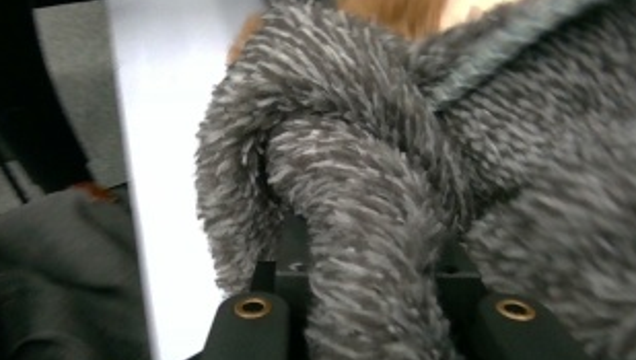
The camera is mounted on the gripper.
[INFO] pixel column 91, row 95 distance from lens: 1248mm
[INFO] camera proximity pixel column 204, row 313 vs pixel column 521, row 309: pixel column 521, row 309
[INFO] farther one between pixel column 270, row 40 and pixel column 93, row 284: pixel column 93, row 284
